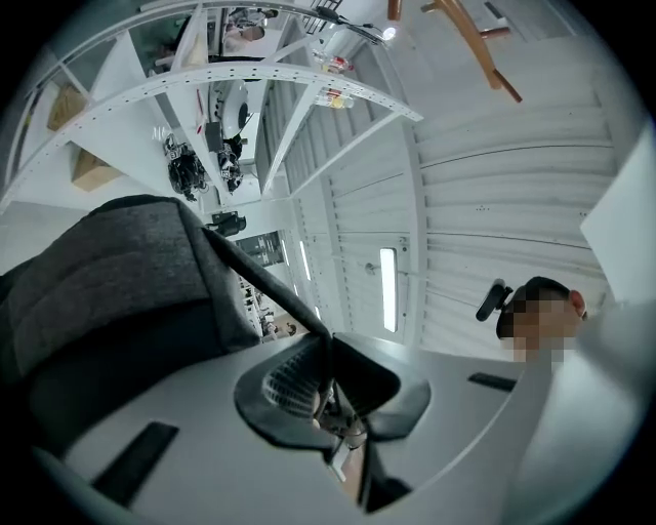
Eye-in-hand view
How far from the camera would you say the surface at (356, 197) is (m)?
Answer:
2.4 m.
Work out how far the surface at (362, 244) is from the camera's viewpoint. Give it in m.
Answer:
2.6 m.
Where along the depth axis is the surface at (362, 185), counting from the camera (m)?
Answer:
2.2 m.
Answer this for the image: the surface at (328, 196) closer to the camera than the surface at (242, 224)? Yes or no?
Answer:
No.
